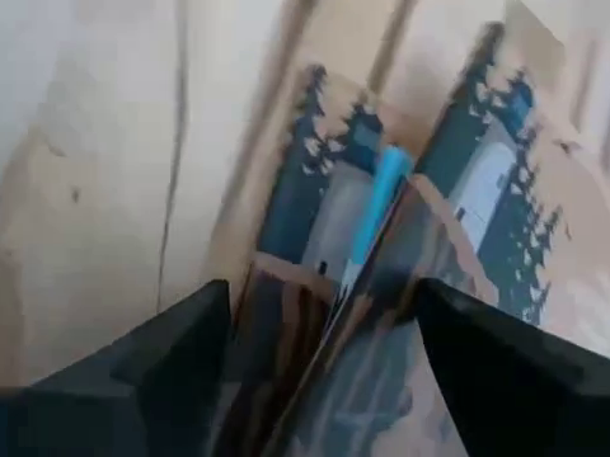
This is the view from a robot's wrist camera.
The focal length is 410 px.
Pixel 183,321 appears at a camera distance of 3 inches.
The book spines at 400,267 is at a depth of 4 inches.
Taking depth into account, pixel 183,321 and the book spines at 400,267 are 2 inches apart.
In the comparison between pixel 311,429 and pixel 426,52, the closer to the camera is pixel 311,429.
